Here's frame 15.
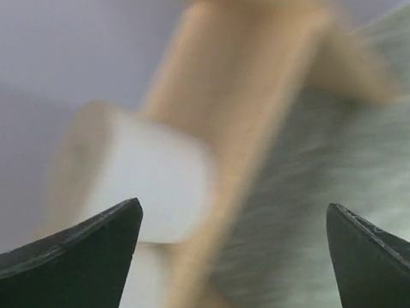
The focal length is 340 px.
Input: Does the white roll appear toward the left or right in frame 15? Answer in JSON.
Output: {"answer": "left"}
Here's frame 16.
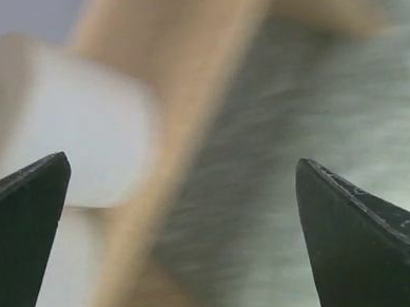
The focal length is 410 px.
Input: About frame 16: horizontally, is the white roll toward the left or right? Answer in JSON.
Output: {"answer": "left"}
